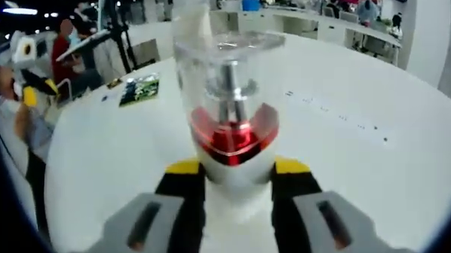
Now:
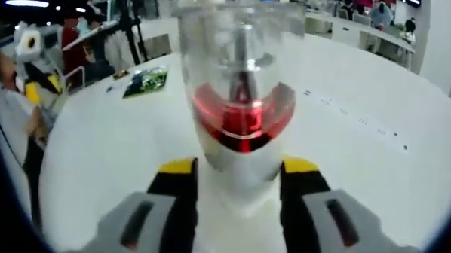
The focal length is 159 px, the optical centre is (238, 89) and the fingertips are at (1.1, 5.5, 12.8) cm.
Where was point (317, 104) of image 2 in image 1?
[301, 104]
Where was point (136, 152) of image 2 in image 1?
[136, 158]
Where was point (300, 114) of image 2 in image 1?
[286, 122]
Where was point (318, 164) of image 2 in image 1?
[308, 165]
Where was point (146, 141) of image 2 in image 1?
[146, 148]
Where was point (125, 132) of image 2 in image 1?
[124, 140]
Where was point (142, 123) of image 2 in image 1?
[140, 130]
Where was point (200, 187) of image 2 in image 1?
[206, 187]
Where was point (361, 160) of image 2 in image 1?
[345, 156]
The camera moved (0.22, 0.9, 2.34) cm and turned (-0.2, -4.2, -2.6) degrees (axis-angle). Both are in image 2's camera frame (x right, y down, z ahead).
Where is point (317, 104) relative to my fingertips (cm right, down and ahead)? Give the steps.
In image 1: (301, 104)
Lens distortion: small
Corrected for the turn = (301, 104) rotated by (0.2, 4.2, 2.6) degrees = (314, 107)
Disparity in x = 314 − 317 = -3 px, too small to triangulate
Depth ≈ 29.9 cm
Right of the camera ≈ 16.5 cm
Down from the camera ≈ 3.2 cm
Offset = (right, down, depth) − fingertips = (16.5, 3.2, 29.9) − (1.1, 5.5, 12.8) = (15.4, -2.3, 17.1) cm
Would the fingertips close on that exact spot? no
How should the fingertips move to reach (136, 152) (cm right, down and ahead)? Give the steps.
In image 1: (136, 158)
Lens distortion: too large to triangulate
Depth ≈ 20.5 cm
Right of the camera ≈ -16.8 cm
Down from the camera ≈ 10.4 cm
Offset = (right, down, depth) − fingertips = (-16.8, 10.4, 20.5) − (1.1, 5.5, 12.8) = (-17.9, 4.9, 7.7) cm
Would the fingertips close on that exact spot? no
